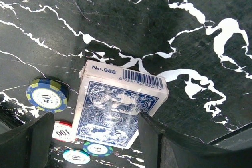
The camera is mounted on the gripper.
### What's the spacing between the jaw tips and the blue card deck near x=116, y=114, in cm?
1.8 cm

